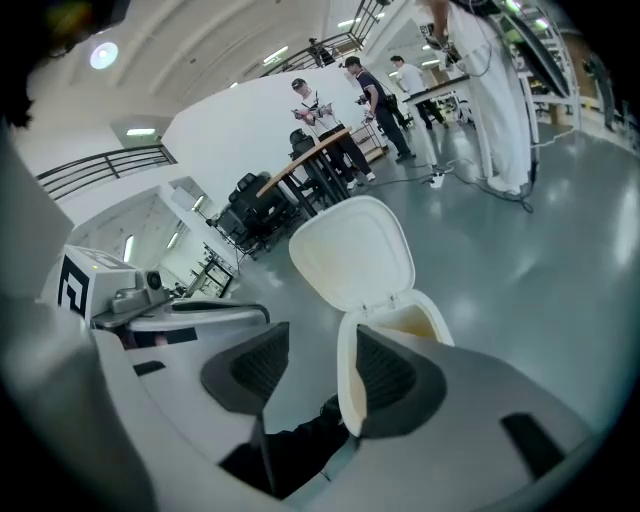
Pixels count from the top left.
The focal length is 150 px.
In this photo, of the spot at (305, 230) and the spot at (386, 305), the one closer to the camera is the spot at (305, 230).
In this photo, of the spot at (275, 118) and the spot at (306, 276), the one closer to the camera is the spot at (306, 276).
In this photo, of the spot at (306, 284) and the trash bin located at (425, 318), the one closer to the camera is the trash bin located at (425, 318).
